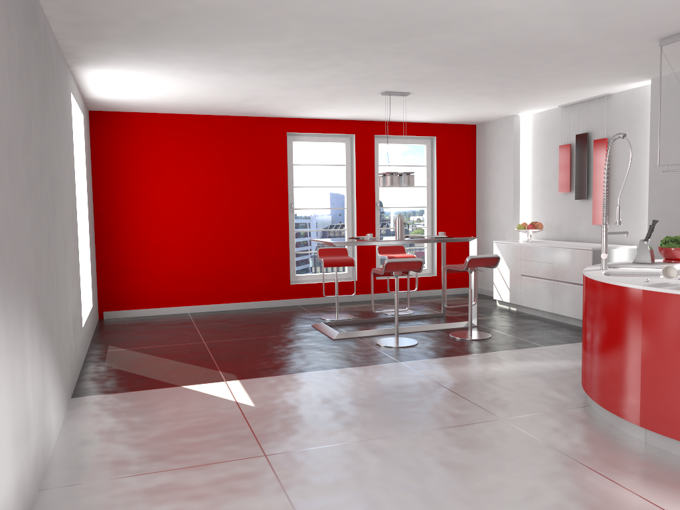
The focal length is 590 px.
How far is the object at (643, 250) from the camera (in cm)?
448.5
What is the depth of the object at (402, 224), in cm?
660.0
